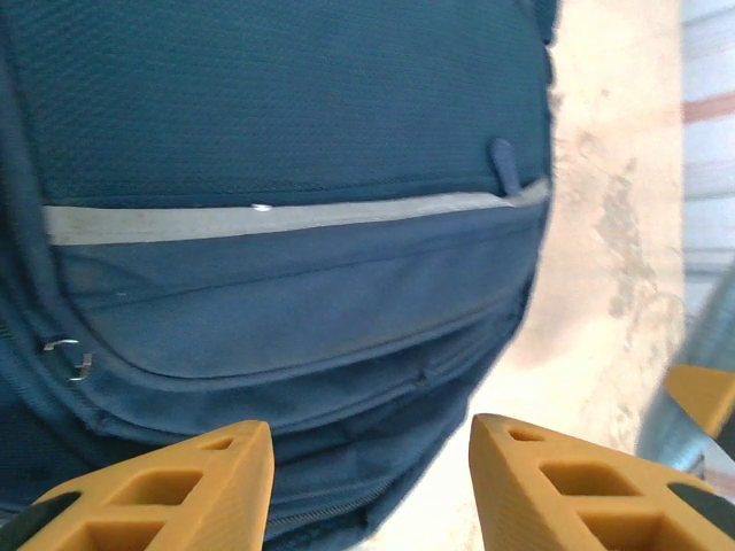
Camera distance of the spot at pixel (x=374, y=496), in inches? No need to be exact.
7 inches

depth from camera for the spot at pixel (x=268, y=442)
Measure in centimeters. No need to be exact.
9 centimeters

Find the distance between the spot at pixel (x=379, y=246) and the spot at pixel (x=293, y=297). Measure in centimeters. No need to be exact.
4 centimeters

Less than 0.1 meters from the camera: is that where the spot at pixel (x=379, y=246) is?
nope

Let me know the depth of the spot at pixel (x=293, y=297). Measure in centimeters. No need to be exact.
14 centimeters

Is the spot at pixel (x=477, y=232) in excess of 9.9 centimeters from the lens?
yep

